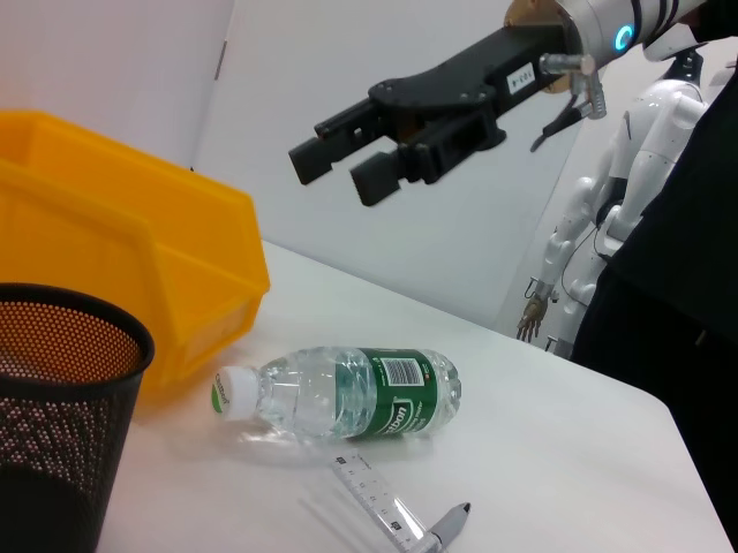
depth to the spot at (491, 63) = 0.42 m.
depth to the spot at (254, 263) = 0.52 m.
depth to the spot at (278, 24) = 0.78 m.
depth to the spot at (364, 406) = 0.45 m.
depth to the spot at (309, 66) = 0.79 m.
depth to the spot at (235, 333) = 0.50 m.
